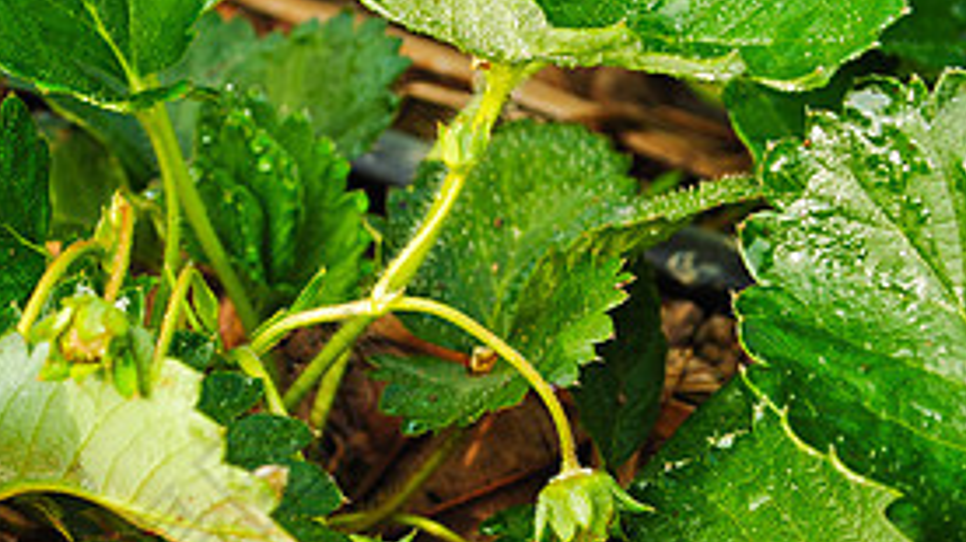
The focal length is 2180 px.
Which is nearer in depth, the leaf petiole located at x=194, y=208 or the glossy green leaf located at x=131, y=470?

The glossy green leaf.

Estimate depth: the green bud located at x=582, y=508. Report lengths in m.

0.293 m.

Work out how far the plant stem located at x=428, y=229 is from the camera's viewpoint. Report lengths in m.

0.298 m.

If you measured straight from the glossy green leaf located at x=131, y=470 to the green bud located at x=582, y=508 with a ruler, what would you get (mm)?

64 mm.

